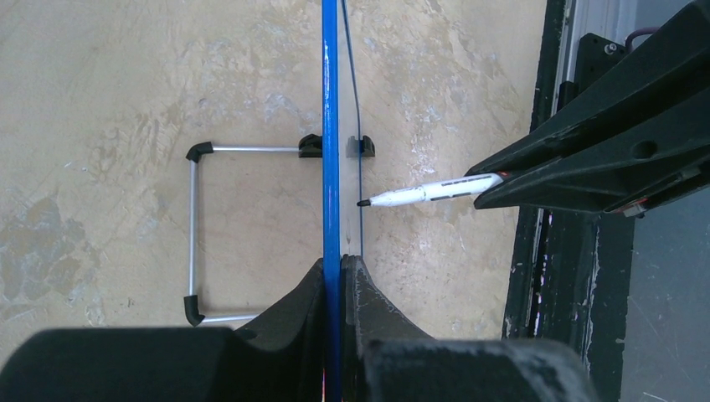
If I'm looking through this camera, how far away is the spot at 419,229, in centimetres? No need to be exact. 37
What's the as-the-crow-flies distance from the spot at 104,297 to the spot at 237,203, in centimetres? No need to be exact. 13
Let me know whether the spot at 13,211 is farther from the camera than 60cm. No.
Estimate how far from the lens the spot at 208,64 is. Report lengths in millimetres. 338
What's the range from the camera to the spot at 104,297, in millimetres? 293
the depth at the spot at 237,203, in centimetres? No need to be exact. 33
